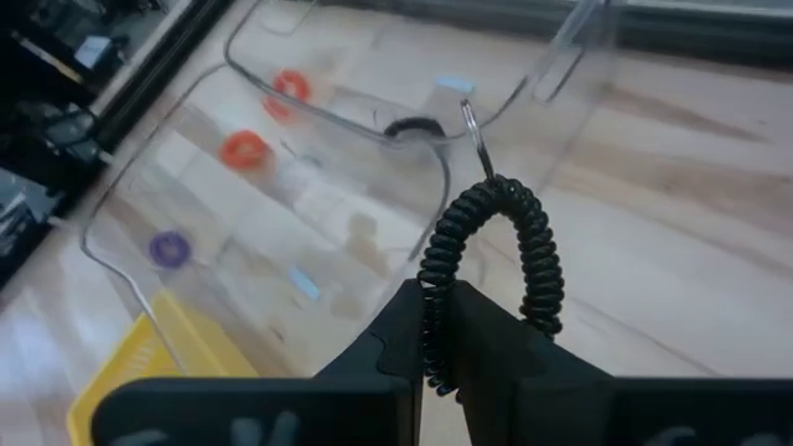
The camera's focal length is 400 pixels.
**Question:** To give the black coil more sideways clearance from the purple keychain, which way should the black coil be slid in the image, right or left?
**Answer:** Right.

**Question:** If the picture were reflected across its vertical centre line, is the purple keychain then to the left or right of the black coil?
**Answer:** Right.

